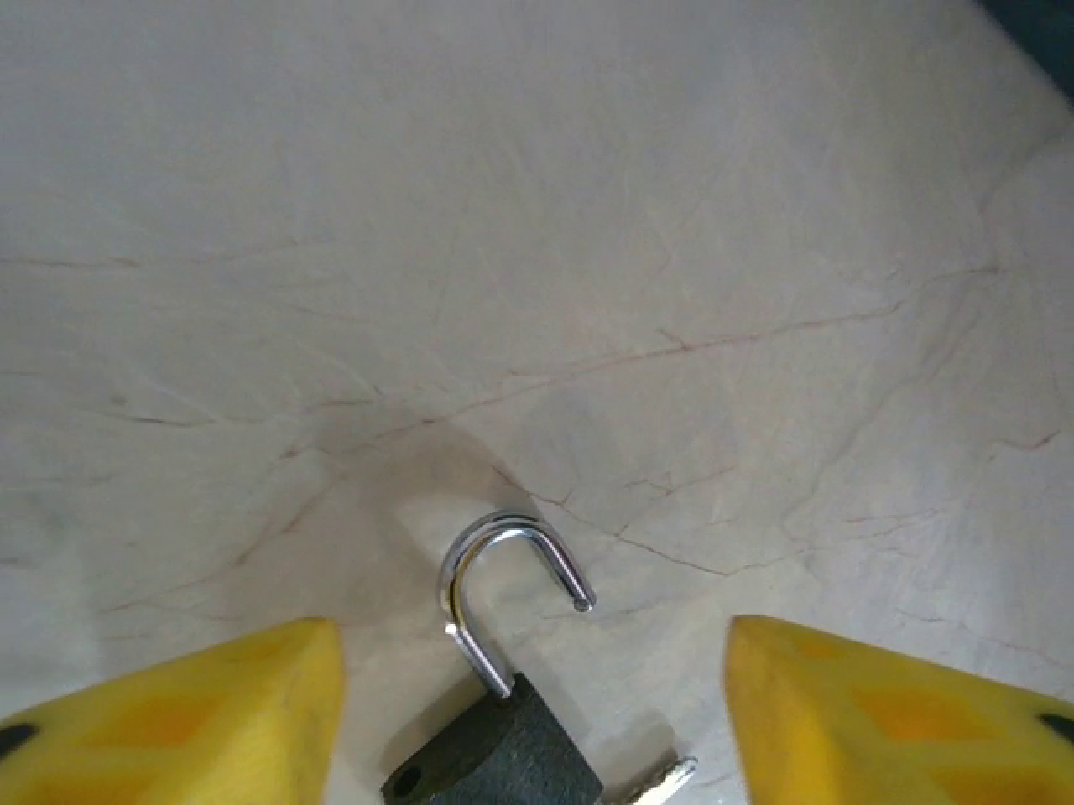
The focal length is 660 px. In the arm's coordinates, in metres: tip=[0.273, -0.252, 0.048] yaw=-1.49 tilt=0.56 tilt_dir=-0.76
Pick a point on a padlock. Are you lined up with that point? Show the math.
Padlock: at (500, 742)
Spot straight below the gripper: (463, 587)
Offset right in the image: about 0.002 m
Offset up in the image: about -0.025 m
Image right, in the arm's axes = (cos(yaw), sin(yaw)) = (cos(-1.49), sin(-1.49)) = (0.081, -0.997)
Image up, in the arm's axes = (-sin(yaw), cos(yaw)) = (0.997, 0.081)
Move = offset right * image right + offset up * image up = 0.002 * (0.081, -0.997) + (-0.025) * (0.997, 0.081) = (-0.025, -0.004) m
New position = tip + move = (0.273, -0.252) + (-0.025, -0.004) = (0.248, -0.256) m
Length of the move = sqrt((-0.025)^2 + (-0.004)^2) = 0.025 m
Lined up (within 0.02 m)? 0.025 >= 0.02, so no
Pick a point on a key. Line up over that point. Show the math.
Key: at (667, 780)
Spot straight below the gripper: (463, 587)
Offset right in the image: about 0.045 m
Offset up in the image: about -0.051 m
Image right, in the arm's axes = (cos(yaw), sin(yaw)) = (cos(-1.49), sin(-1.49)) = (0.081, -0.997)
Image up, in the arm's axes = (-sin(yaw), cos(yaw)) = (0.997, 0.081)
Move = offset right * image right + offset up * image up = 0.045 * (0.081, -0.997) + (-0.051) * (0.997, 0.081) = (-0.047, -0.049) m
New position = tip + move = (0.273, -0.252) + (-0.047, -0.049) = (0.226, -0.301) m
Length of the move = sqrt((-0.047)^2 + (-0.049)^2) = 0.068 m
Lined up before moving (within 0.02 m)? 0.068 >= 0.02, so no
